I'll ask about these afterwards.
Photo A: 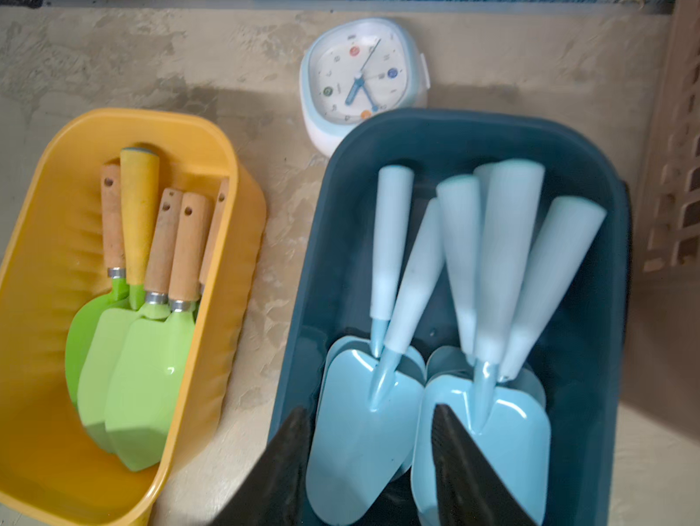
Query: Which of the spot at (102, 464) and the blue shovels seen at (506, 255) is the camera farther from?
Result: The spot at (102, 464) is further.
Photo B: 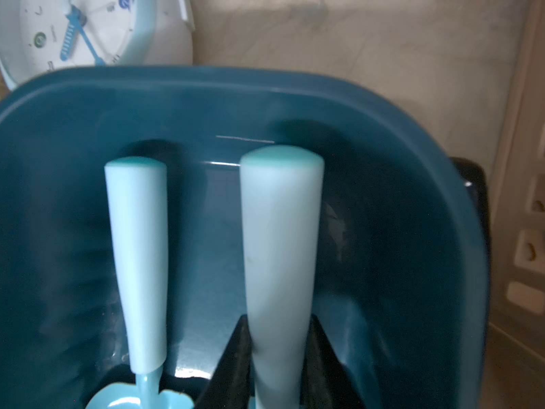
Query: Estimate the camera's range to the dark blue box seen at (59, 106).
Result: The dark blue box seen at (59, 106) sits about 0.079 m away.
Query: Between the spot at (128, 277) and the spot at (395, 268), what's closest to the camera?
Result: Going with the spot at (395, 268).
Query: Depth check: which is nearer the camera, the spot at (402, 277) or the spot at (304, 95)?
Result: Going with the spot at (304, 95).
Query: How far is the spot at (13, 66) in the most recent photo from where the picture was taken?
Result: Looks like 0.119 m.
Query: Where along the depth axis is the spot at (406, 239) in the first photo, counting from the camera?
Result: The spot at (406, 239) in the first photo sits about 0.225 m away.
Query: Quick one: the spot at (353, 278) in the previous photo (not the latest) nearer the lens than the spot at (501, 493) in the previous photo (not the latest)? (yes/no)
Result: no
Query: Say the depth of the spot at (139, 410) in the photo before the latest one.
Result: I'd estimate 0.232 m.
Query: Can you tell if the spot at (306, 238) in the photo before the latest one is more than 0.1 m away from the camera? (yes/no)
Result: yes
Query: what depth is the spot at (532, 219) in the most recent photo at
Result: Around 0.089 m.
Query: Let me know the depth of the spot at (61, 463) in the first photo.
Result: The depth is 0.221 m.
